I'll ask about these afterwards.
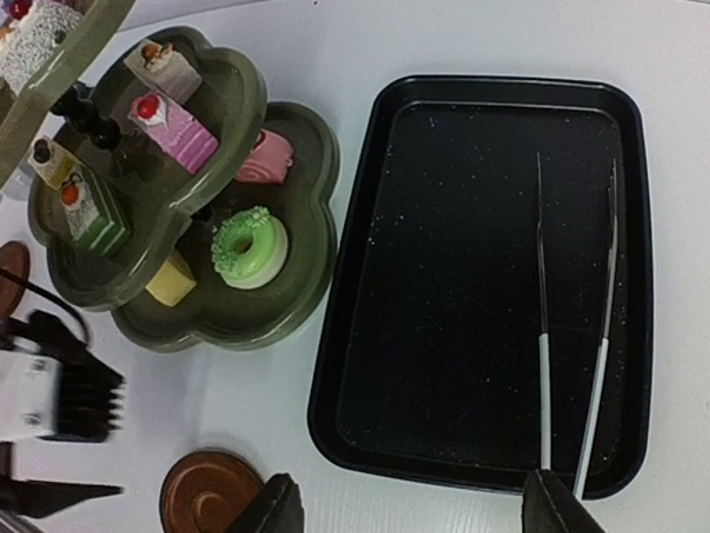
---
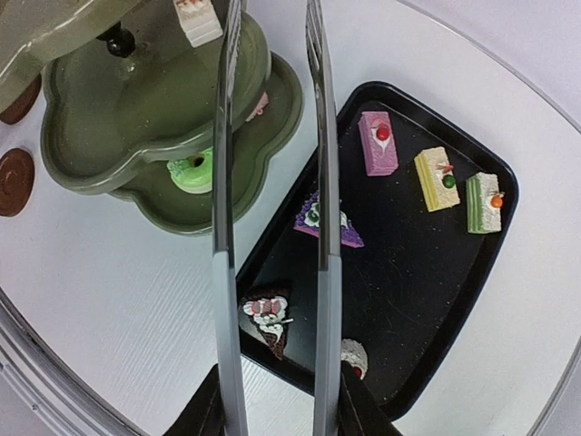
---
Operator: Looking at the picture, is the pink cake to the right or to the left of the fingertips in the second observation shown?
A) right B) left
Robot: A) right
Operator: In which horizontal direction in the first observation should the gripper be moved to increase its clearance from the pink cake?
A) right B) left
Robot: A) right
